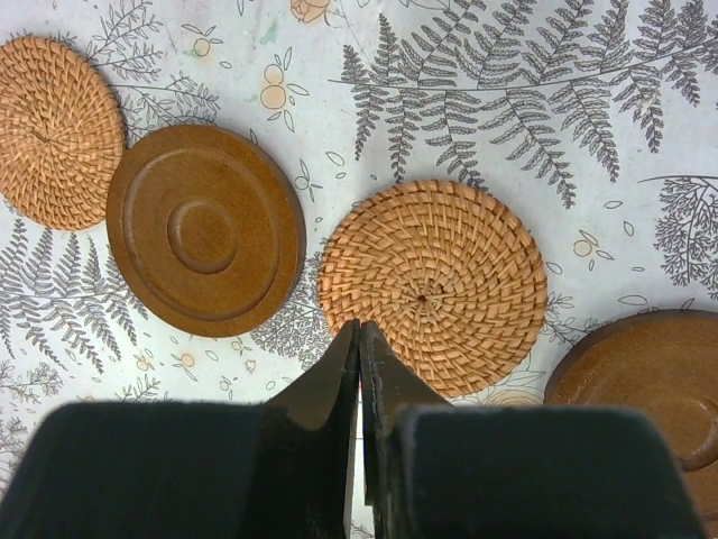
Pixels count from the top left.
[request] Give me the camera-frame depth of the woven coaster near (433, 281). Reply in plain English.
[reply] Depth: 20.4 centimetres.
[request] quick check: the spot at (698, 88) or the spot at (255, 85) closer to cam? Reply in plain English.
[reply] The spot at (698, 88) is nearer.
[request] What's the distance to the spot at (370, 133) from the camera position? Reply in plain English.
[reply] About 19.9 centimetres.
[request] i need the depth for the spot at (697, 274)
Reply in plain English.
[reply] Approximately 18.1 centimetres.
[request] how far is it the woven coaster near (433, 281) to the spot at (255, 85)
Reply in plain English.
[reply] Somewhere around 12.4 centimetres.
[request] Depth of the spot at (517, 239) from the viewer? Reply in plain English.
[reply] About 18.9 centimetres.
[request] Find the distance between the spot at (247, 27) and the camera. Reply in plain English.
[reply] Approximately 20.0 centimetres.
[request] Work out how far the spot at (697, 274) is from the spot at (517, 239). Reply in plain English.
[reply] approx 7.5 centimetres
